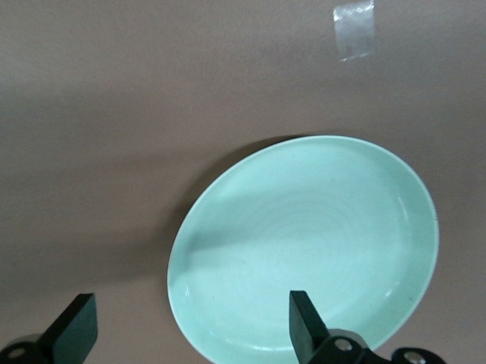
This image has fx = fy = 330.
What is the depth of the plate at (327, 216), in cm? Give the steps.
Physical span ~ 18.7 cm
Edge pixels: (168, 291), (435, 215)
Span in the image = sqrt((435 - 168)**2 + (291 - 215)**2) = 278 px
Depth = focal length * physical span / span in the image = 330 * 18.7 / 278 = 22.2 cm
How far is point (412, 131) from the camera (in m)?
0.22
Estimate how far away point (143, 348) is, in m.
0.25
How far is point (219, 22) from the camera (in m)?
0.18
